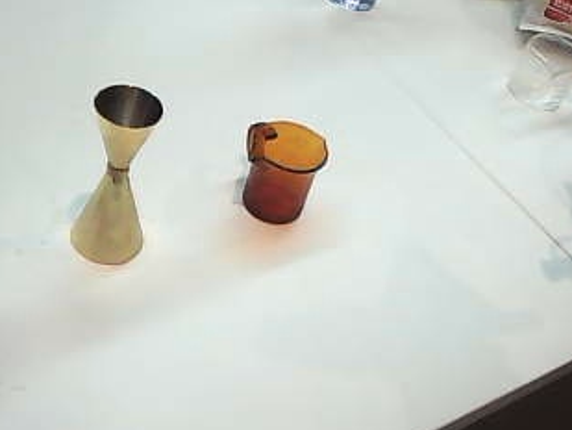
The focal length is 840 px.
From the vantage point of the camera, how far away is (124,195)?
22.80 inches

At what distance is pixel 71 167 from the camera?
2.151 feet

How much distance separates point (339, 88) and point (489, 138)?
0.154m

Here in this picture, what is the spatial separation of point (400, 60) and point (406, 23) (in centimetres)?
7.8

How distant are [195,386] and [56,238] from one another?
0.505 feet

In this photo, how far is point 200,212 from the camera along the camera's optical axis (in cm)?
65.6

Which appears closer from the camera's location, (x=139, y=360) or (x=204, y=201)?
(x=139, y=360)

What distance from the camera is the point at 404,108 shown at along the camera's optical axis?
0.822m

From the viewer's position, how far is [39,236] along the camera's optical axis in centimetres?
60.1

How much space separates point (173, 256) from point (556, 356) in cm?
29.8

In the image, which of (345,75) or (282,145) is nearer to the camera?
(282,145)

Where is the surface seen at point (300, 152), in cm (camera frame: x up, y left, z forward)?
(4.8, -1.2, 65.4)

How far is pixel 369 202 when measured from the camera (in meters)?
0.712

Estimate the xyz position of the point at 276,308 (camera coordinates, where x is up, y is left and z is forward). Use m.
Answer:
(-0.068, 0.007, 0.607)

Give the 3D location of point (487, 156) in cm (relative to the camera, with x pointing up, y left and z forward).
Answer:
(5.5, -19.1, 79.7)

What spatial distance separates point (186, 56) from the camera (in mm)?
795

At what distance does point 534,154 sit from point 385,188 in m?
0.180

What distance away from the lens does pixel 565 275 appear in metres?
0.707

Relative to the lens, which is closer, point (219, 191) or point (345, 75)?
point (219, 191)

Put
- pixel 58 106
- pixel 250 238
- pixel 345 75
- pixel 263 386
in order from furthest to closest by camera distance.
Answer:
pixel 345 75 > pixel 58 106 > pixel 250 238 > pixel 263 386

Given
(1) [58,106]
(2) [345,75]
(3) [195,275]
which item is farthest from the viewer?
(2) [345,75]

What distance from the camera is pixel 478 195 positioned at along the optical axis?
0.753 metres

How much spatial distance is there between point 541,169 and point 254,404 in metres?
0.404
